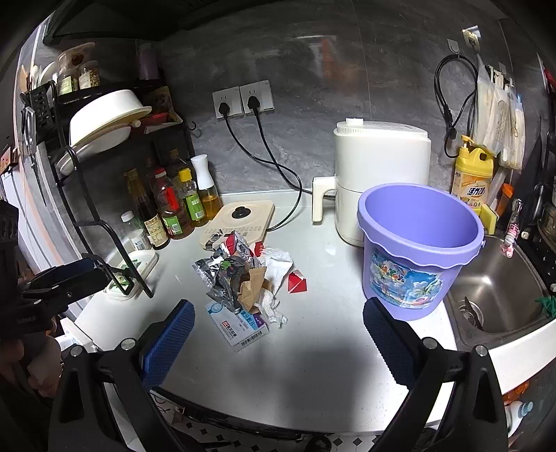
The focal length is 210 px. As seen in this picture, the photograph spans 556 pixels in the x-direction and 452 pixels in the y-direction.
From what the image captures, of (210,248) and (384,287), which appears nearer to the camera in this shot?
(384,287)

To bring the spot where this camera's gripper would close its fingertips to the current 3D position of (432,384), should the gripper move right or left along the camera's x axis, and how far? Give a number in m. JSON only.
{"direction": "right", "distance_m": 0.048}

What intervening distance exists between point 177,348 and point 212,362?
253 millimetres

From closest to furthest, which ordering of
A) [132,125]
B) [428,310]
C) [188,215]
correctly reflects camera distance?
[428,310], [132,125], [188,215]

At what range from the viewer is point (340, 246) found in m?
0.474

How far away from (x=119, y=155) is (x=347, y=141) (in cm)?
64.5

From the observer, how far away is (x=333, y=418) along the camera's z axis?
0.626 feet

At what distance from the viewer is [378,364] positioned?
24.0 centimetres

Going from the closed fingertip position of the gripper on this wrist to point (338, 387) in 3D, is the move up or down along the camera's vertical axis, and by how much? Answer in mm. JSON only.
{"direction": "down", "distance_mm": 164}

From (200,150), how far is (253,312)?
0.549 metres

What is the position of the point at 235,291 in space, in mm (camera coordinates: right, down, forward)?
(-69, 86, 330)

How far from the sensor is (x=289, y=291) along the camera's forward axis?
38.6cm

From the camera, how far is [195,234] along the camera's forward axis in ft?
2.009

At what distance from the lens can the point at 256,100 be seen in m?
0.492

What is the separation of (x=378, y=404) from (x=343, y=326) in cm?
14.2

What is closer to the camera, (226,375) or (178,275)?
(226,375)

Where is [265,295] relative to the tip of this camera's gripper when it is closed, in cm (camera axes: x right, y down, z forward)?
(-2.2, 6.0, 22.1)

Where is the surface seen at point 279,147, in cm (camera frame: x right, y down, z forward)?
(0.5, -26.1, 58.0)

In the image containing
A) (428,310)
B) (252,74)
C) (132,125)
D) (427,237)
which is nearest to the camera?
(428,310)

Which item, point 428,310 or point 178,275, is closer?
point 428,310

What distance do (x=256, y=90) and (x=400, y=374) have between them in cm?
63.2

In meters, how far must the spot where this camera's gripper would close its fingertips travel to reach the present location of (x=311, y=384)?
0.200

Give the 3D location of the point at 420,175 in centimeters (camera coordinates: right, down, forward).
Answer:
(27.0, -11.8, 32.6)

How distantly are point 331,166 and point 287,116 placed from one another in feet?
0.624

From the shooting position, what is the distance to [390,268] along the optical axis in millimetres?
242

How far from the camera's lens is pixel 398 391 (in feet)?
0.646

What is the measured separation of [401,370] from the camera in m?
0.062
